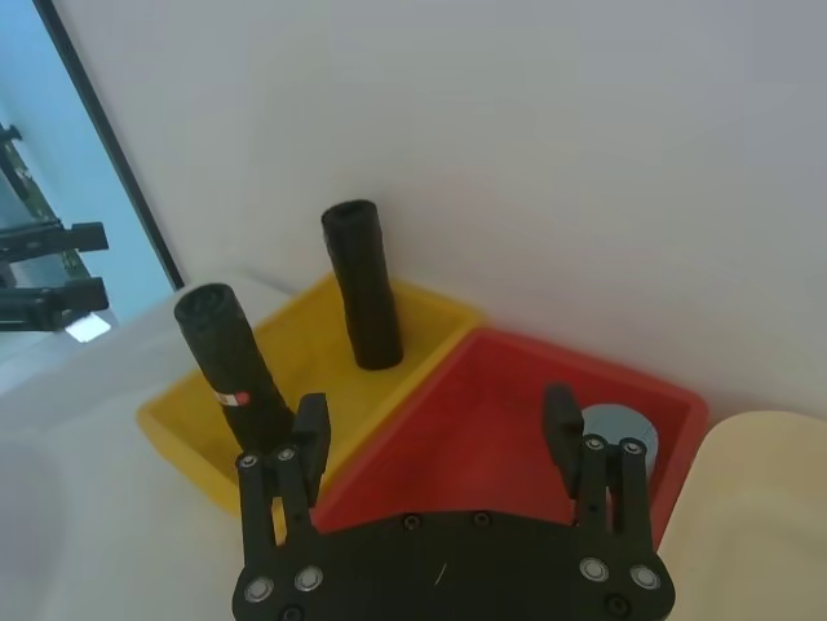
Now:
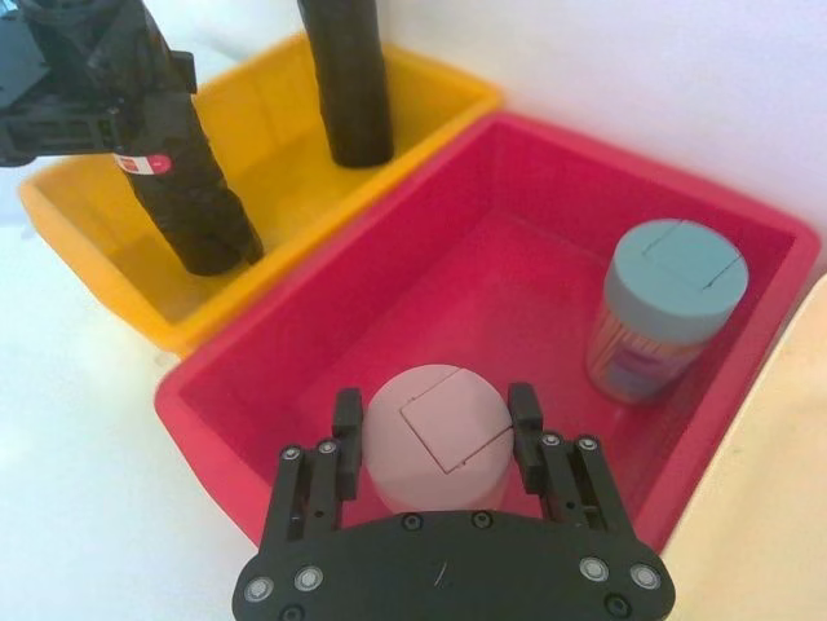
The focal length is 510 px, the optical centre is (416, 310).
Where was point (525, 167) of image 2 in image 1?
[504, 365]
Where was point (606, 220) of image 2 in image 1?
hidden
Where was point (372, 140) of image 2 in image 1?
[387, 349]
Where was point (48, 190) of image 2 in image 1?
[155, 412]
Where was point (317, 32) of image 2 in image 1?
[349, 285]
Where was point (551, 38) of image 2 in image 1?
[510, 280]
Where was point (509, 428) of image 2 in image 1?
hidden
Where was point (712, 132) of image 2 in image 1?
[626, 337]
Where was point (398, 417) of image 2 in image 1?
hidden
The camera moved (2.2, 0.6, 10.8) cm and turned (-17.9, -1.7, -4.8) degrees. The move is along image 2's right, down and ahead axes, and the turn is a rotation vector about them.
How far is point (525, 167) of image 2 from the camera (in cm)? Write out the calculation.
In image 1: (504, 365)
Lens distortion: small
Corrected for the turn = (504, 365) rotated by (17.9, 1.7, 4.8) degrees = (523, 212)
Parallax in y = 212 - 167 = 45 px
Pixels from centre = 212 - 310 = -98 px
Depth = (focal length * move down - pixels from centre * move ahead) / parallax = (510 * 0.6 - (-98) * 10.8) / 45 = (306 - (-1058.4)) / 45 = 1364.4 / 45 = 30.3 cm
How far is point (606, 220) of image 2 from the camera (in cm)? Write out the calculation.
In image 1: hidden, so can't triangulate
Depth ~ 28.2 cm
